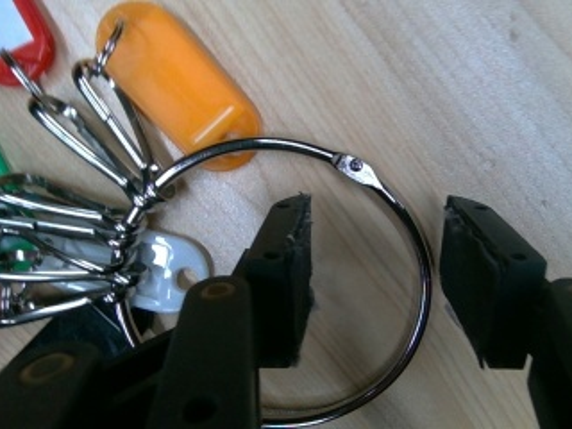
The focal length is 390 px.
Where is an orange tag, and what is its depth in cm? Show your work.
Pixel: (163, 68)
Edge pixels: (141, 109), (206, 52)
Size in pixels = sqrt((206 - 141)^2 + (109 - 52)^2) = 86 px
Actual size ≈ 2.2 cm
Depth = focal length * actual size / size in pixels = 390 * 2.2 / 86 = 10.0 cm
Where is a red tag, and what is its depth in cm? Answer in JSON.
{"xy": [8, 27], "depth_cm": 9.6}
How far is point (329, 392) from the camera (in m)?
0.12
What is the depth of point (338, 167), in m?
0.11
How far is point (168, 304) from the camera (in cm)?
11.1
